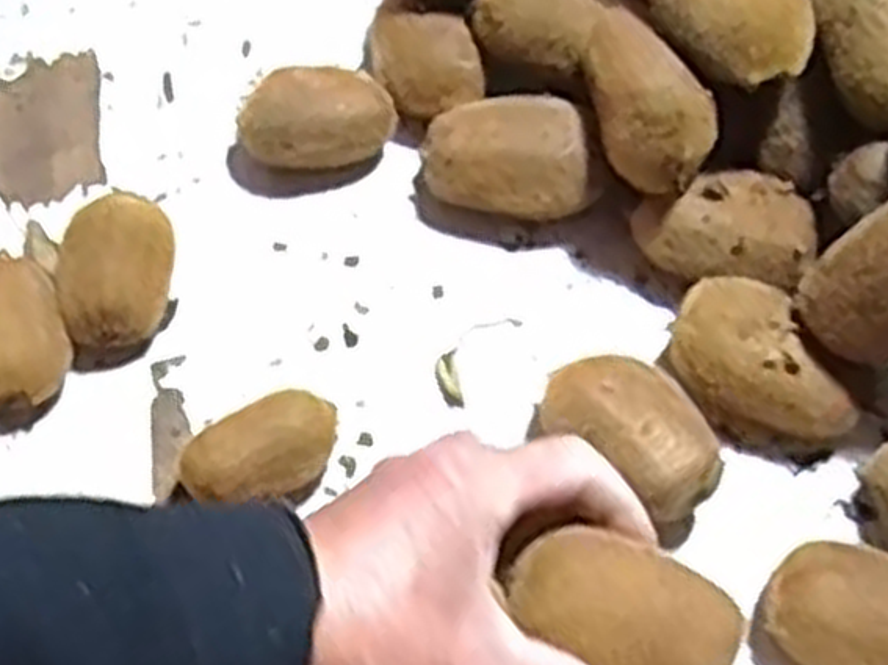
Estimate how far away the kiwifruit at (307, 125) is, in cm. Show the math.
Endpoints: (236, 119), (397, 118)
Actual span ≈ 7.1 cm
Apparent span = √((397 - 236)² + (119 - 118)²) = 161 px
Focal length ≈ 1250 px
Distance from the camera = focal length · actual span / apparent span = 1250 · 7.1 / 161 = 55.1 cm
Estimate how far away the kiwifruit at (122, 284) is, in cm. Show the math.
Endpoints: (113, 191), (112, 356)
Actual span ≈ 7.0 cm
Apparent span = √((113 - 112)² + (356 - 191)²) = 165 px
Distance from the camera = focal length · actual span / apparent span = 1250 · 7.0 / 165 = 53.0 cm
